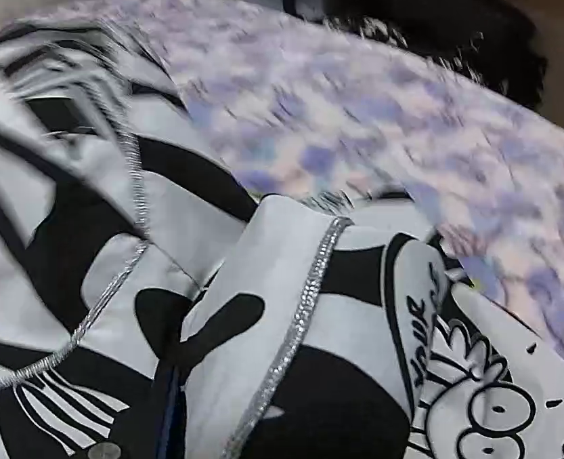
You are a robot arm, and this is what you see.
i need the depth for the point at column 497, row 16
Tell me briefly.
Roughly 0.662m.
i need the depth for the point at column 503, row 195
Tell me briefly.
Maybe 0.287m.
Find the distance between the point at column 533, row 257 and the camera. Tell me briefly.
Roughly 0.234m from the viewpoint.
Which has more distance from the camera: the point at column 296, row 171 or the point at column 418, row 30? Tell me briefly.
The point at column 418, row 30, I'd say.
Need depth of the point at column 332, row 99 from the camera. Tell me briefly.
Around 0.393m.
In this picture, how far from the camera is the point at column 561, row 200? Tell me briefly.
Somewhere near 0.288m.
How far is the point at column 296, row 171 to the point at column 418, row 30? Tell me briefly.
Close to 0.686m.
